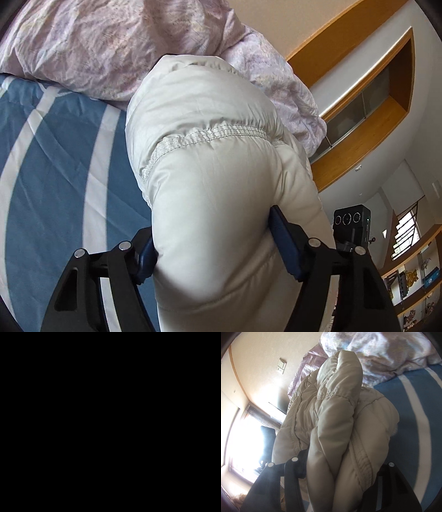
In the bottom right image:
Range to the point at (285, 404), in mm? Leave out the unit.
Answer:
1059
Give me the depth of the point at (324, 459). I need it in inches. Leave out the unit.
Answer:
2.5
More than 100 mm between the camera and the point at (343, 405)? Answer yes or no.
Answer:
No.
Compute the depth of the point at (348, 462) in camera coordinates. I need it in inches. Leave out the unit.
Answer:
2.5
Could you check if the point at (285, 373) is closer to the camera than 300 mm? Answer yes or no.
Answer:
No.
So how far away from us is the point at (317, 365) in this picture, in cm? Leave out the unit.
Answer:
34.0
